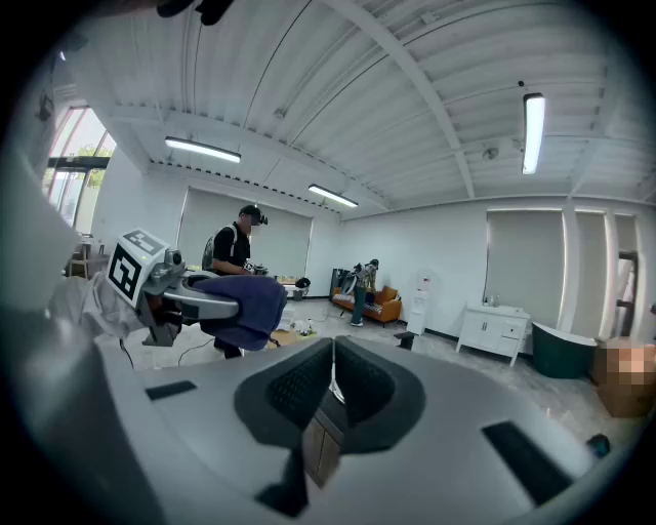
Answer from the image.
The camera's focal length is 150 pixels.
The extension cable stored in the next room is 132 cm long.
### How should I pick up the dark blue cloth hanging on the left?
Pinch a loose fold and lift gently

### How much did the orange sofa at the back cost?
I can't tell the sofa's price from a photo.

### Is the spot at x=358, y=305 more remote from the camera than the spot at x=281, y=365?
yes

### Quick one: depth of the spot at x=362, y=159, in feet?
6.8ft

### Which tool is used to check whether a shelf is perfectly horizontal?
A spirit level

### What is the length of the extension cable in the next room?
The extension cable is 132 cm long.

### what depth is the spot at x=397, y=162 at
Give it in feet.
6.5ft

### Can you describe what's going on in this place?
This is a bright, white-walled room with a metal-beamed ceiling and strip lights, seen through a wide fisheye lens. A person in dark clothes and a cap with a headset stands on the left near a gripper holding a dark blue cloth, while another person stands near an orange sofa at the back. A white cabinet and a dark green tub are on the right.

### What's the distance from my viewpoint to the cloth near x=249, y=310, in feet?
0.6ft

